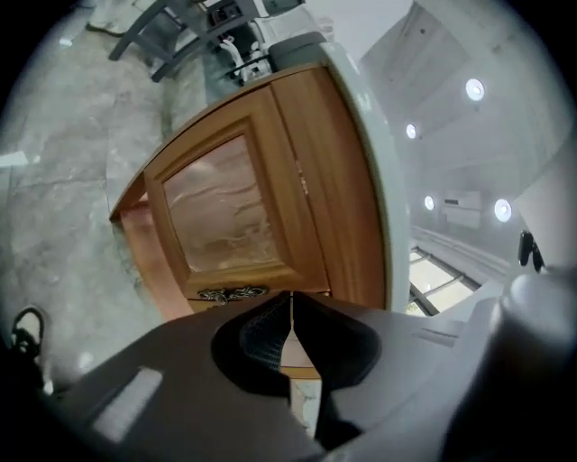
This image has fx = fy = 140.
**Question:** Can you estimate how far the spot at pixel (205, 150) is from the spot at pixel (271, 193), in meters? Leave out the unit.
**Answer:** 0.112

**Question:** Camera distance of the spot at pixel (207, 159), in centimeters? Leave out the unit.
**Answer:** 15.2

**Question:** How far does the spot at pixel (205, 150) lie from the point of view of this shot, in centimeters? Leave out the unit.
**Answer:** 14.9

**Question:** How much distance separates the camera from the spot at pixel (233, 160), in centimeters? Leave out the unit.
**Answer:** 14.9

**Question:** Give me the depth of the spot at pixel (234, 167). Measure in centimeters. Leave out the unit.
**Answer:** 14.9

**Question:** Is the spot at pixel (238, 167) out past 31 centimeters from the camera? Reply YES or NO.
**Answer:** NO

